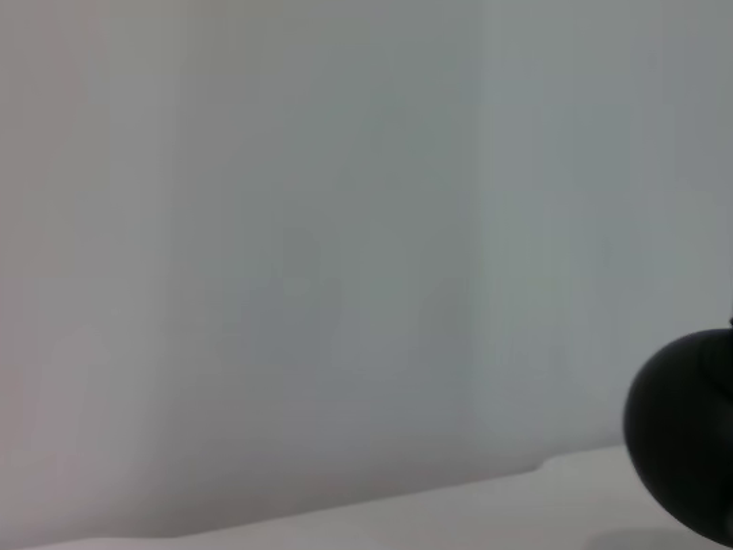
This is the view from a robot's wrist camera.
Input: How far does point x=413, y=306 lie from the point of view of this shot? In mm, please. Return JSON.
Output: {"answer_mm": 649}
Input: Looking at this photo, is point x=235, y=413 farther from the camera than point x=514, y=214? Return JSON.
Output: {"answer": false}
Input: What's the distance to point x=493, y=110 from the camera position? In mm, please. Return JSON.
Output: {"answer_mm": 672}
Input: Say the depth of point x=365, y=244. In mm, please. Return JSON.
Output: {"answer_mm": 620}
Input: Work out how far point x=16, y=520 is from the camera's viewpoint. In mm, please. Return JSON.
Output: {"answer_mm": 512}
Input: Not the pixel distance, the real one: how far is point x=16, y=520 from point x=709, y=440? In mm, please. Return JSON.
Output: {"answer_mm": 401}
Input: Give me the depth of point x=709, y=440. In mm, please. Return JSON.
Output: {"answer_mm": 342}
